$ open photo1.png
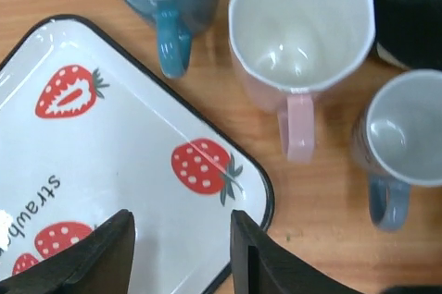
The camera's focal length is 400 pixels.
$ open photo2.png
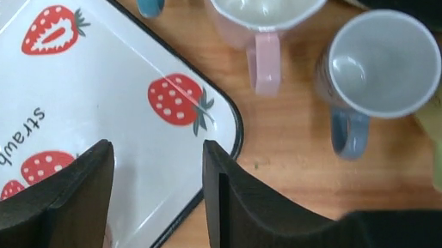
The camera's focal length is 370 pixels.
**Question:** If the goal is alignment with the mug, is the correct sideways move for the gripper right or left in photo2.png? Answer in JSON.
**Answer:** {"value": "right"}

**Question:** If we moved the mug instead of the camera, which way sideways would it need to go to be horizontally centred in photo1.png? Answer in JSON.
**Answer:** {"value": "left"}

